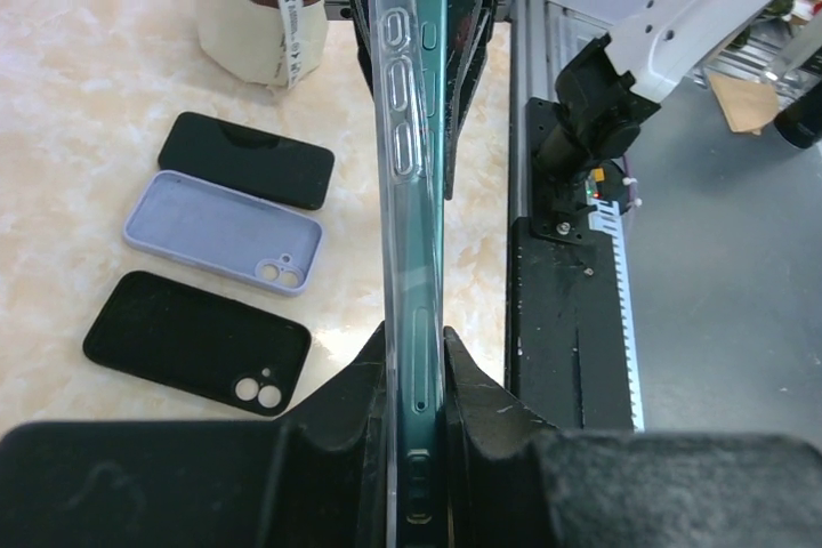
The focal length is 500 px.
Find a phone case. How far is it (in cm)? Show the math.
Position in the image: (196, 223)
Opposite edges: (137, 203), (314, 261)
Span in the image = √((314 - 137)² + (261 - 203)²) = 186 px
True span ≈ 15.4 cm
Distance = focal length × true span / span in the image = 500 × 15.4 / 186 = 41.4 cm
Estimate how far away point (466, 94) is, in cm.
22.0
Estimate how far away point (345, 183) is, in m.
0.481
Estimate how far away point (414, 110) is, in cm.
9.8
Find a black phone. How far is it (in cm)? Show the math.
Position in the image: (271, 166)
Opposite edges: (167, 138), (328, 182)
Span in the image = √((328 - 167)² + (182 - 138)²) = 167 px
True span ≈ 14.7 cm
Distance = focal length × true span / span in the image = 500 × 14.7 / 167 = 44.0 cm
